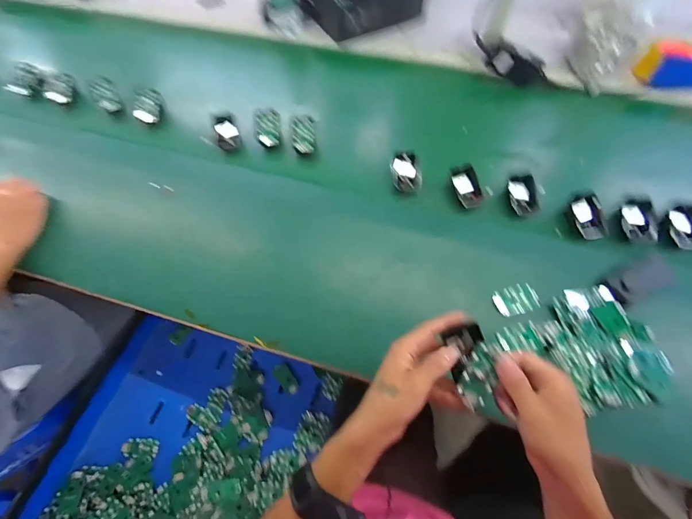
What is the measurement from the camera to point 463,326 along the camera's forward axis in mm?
369

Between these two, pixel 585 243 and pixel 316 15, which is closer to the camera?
pixel 585 243

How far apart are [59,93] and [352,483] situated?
94.1 cm

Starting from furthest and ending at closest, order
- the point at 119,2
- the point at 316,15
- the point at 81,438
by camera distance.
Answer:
the point at 119,2, the point at 316,15, the point at 81,438

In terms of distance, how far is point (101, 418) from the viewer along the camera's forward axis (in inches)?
25.43

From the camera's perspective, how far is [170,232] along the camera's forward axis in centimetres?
60.0

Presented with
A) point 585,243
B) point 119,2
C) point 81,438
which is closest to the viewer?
point 585,243

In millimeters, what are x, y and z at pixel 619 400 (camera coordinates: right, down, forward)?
(349, 180, 426)

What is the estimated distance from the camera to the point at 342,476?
33.4 cm

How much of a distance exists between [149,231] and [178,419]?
0.382m

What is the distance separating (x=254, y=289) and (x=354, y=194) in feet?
0.942

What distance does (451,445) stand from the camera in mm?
949

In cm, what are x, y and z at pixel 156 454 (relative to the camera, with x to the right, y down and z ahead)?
(-36.4, 37.3, 63.9)

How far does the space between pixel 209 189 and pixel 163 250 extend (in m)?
0.144

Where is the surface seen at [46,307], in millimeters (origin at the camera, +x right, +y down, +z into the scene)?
(-522, 83, 582)

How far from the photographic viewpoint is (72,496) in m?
0.591

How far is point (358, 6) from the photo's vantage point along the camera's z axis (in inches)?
28.40

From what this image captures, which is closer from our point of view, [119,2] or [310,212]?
[310,212]

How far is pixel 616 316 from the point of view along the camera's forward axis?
1.561 feet

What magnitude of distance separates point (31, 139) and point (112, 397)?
1.875ft

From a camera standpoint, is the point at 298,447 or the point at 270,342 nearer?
the point at 298,447

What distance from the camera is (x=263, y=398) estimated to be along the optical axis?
671 millimetres

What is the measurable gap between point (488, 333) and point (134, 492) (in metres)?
0.680
